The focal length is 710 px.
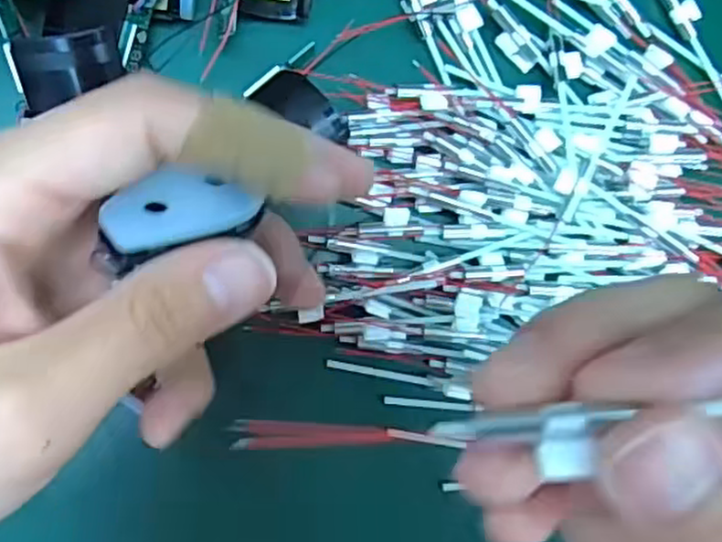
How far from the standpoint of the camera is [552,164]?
25.2 centimetres

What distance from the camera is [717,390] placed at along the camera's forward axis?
0.115m

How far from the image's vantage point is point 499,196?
0.821 feet

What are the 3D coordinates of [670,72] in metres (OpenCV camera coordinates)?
(0.112, -0.074, 0.273)

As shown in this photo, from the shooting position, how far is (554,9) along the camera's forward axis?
265 millimetres

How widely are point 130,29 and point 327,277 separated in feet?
0.343

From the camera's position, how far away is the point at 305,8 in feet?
0.770

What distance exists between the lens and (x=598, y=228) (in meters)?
0.261

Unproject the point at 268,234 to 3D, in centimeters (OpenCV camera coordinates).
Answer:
(-2.3, -0.9, 17.2)

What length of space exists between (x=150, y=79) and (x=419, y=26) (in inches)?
5.77

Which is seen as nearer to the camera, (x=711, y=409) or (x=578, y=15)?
(x=711, y=409)

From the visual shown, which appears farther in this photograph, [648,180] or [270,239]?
[648,180]

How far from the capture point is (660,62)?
273 mm

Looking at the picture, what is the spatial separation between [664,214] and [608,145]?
0.106 feet

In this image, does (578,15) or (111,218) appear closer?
(111,218)

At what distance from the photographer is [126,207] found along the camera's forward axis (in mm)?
138

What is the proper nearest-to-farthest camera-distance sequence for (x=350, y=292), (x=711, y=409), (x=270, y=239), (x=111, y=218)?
(x=711, y=409), (x=111, y=218), (x=270, y=239), (x=350, y=292)

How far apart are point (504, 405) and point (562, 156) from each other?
15.6 centimetres

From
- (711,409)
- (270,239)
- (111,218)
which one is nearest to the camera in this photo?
(711,409)

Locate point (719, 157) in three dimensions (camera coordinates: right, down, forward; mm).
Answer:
(131, -43, 280)

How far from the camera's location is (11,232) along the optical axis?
11.8cm

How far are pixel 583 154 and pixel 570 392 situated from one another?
0.504 feet

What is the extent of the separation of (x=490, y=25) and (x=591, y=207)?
0.243 ft
